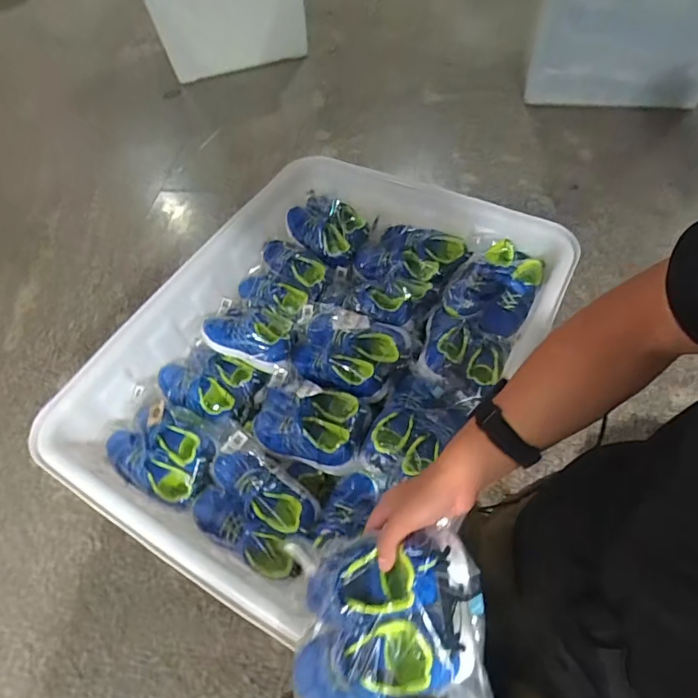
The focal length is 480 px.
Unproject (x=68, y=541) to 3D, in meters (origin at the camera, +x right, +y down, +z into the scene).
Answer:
(-0.820, 0.564, 1.403)

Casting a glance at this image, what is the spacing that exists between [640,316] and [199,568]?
2.221ft

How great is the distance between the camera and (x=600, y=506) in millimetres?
381

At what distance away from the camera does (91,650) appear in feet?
4.08

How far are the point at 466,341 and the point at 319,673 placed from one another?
645mm

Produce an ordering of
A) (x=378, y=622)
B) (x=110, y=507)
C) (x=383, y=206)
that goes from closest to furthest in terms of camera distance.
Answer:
(x=378, y=622) < (x=110, y=507) < (x=383, y=206)

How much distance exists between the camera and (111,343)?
94.8cm

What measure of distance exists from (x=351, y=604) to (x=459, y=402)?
1.713 ft

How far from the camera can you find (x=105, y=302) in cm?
187.9

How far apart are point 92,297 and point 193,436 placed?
1.26 meters

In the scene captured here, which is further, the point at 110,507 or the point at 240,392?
the point at 240,392

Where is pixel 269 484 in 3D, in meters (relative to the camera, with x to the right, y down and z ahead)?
(-0.140, 0.240, 0.850)

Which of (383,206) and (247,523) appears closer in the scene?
(247,523)

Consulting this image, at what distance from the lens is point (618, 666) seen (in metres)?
0.34

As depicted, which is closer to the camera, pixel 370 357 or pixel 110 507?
pixel 110 507

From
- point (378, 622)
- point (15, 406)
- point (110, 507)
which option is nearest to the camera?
point (378, 622)

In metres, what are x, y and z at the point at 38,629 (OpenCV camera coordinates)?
(-0.836, 0.754, 1.290)

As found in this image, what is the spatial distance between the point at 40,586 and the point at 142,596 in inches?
11.83

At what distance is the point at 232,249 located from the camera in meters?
1.13

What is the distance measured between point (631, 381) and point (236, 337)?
78.0cm

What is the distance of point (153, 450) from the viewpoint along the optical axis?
2.951ft

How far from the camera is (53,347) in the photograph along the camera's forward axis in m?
1.80

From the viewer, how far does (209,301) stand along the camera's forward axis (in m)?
1.13
